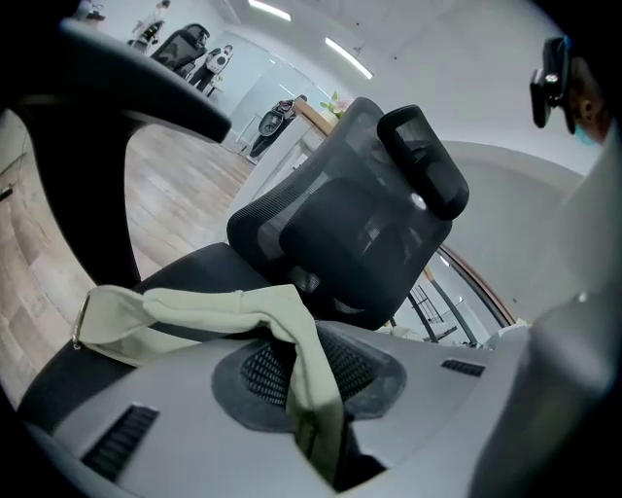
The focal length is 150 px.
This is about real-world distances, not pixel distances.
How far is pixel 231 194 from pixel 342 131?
1.24 metres

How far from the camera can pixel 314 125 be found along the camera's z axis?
333 millimetres

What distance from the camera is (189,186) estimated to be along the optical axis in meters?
0.86

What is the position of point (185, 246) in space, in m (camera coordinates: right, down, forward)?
(-0.625, -0.015, 0.621)

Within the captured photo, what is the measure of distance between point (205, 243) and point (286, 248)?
67.3cm

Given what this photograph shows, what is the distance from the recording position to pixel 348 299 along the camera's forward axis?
0.35 metres

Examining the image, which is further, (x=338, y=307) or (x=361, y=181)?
(x=338, y=307)

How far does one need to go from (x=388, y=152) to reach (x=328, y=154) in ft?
0.61

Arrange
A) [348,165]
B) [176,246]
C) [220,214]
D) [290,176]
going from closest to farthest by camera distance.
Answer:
[290,176] < [348,165] < [176,246] < [220,214]

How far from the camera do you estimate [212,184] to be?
43.15 inches

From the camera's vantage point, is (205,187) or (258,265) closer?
(258,265)

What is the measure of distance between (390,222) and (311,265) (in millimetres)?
231

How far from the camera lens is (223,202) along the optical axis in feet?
3.45

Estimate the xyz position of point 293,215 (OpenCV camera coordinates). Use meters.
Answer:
(-0.027, -0.068, 0.284)

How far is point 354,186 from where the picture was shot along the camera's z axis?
31.3 cm

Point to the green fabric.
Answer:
(311, 374)

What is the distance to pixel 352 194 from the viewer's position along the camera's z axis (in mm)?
313

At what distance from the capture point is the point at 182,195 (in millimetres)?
771
